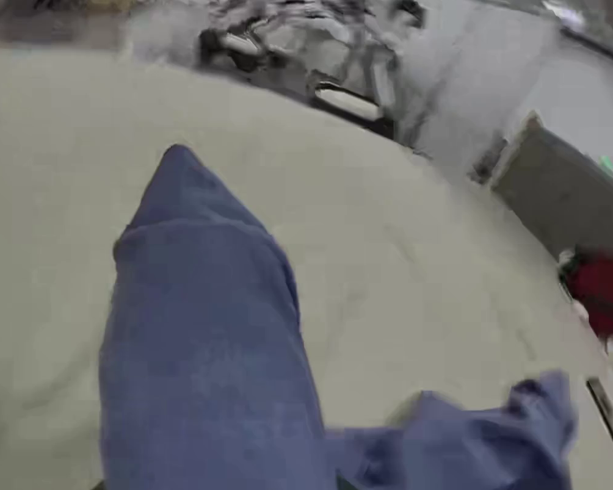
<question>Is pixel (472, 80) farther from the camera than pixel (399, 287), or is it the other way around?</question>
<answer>pixel (472, 80)</answer>
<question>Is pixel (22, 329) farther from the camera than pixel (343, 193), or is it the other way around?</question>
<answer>pixel (343, 193)</answer>
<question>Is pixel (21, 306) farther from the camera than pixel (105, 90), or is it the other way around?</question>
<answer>pixel (105, 90)</answer>
